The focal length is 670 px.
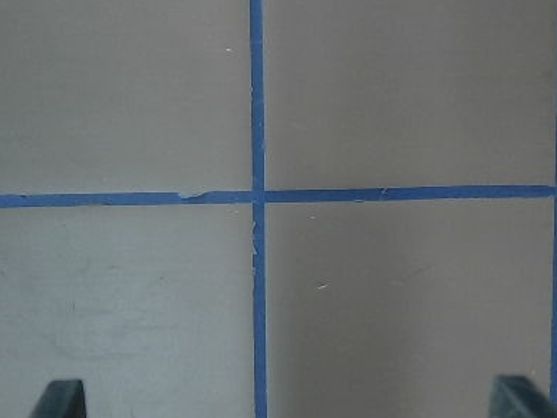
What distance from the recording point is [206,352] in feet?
1.759

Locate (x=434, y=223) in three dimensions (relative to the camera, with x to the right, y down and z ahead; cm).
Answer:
(12.3, 1.2, 54.0)

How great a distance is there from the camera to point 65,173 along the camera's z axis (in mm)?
524

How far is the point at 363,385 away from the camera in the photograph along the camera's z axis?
0.543 metres

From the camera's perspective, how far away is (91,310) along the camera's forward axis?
530 millimetres

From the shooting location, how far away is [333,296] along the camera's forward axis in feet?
1.768

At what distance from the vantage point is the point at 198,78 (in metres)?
0.526

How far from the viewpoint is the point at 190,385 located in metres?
0.537

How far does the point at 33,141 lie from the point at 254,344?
0.782 ft

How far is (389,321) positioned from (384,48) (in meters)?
0.215

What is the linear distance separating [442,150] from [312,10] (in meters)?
0.149

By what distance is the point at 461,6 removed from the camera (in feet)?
1.749

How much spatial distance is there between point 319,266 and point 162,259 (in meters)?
0.125

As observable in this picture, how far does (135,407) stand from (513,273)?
0.321 metres

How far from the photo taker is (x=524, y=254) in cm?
54.5

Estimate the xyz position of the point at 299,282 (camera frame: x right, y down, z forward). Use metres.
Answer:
(0.016, 0.059, 0.537)

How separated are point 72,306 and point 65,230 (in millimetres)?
62

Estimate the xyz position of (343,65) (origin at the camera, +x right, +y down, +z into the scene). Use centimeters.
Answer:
(5.0, -11.2, 53.1)
